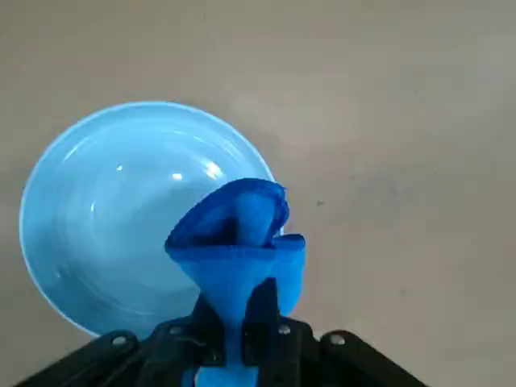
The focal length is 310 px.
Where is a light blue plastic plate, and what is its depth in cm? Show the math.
Pixel: (114, 185)
Endpoints: (64, 316), (194, 108)
Apparent span = √((194 - 64)² + (316 - 108)²) = 245 px
True span ≈ 19.0 cm
Depth = focal length × true span / apparent span = 310 × 19.0 / 245 = 24.0 cm
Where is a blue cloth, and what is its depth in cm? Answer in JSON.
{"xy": [231, 226], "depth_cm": 14.4}
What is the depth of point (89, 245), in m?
0.25
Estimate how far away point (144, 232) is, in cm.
25.9
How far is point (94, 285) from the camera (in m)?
0.26
